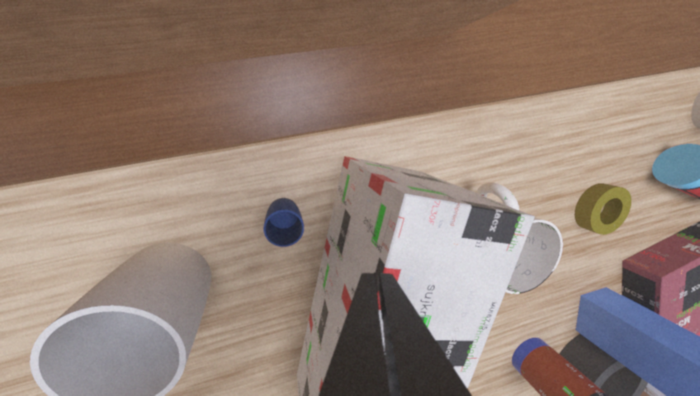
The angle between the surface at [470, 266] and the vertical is 90°.
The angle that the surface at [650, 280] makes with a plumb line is 0°.
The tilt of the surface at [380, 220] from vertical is 0°.
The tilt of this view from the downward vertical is 21°.
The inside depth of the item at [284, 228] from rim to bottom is 32 millimetres.
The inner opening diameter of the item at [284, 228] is 27 millimetres.
